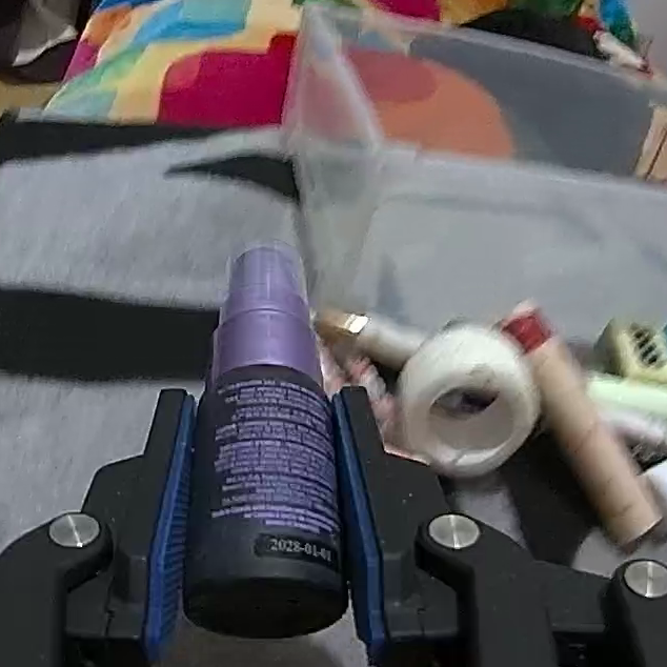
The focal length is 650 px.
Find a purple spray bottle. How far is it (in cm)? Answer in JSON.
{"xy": [264, 462], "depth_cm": 9.2}
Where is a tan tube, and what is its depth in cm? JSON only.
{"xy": [593, 451], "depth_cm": 16.7}
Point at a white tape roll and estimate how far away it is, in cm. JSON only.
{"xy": [467, 399], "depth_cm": 17.1}
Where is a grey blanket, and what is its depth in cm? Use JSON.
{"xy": [15, 409], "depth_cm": 17.5}
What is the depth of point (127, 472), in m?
0.090
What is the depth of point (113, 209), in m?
0.256
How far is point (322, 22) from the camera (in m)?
0.274
